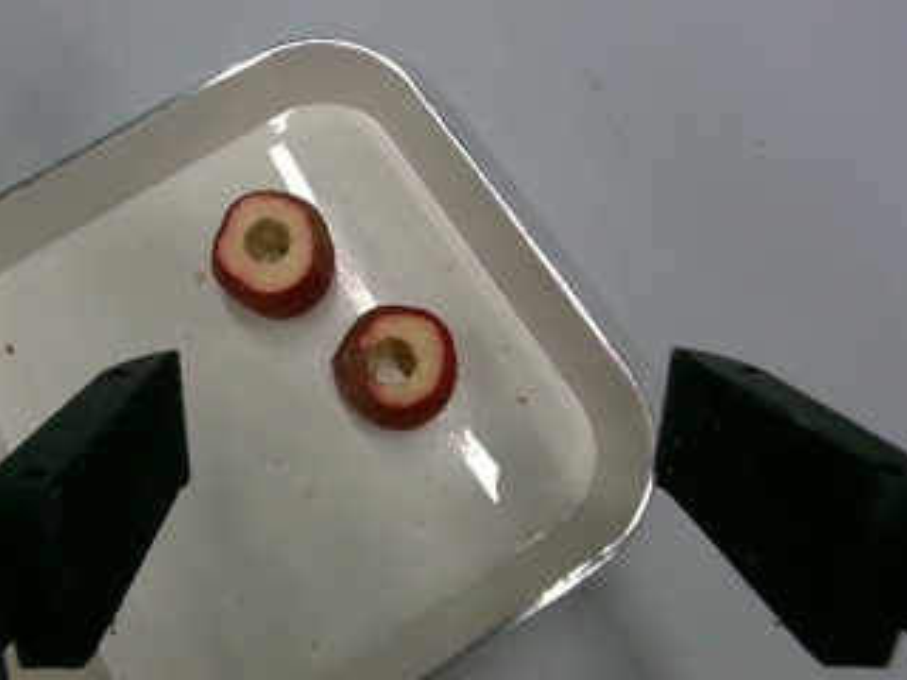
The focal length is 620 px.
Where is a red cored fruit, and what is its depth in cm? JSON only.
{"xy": [273, 250], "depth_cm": 15.3}
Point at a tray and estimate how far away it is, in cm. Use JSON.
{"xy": [361, 545], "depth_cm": 14.7}
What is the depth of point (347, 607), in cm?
14.4
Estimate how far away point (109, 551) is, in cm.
7.3
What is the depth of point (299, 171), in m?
0.17
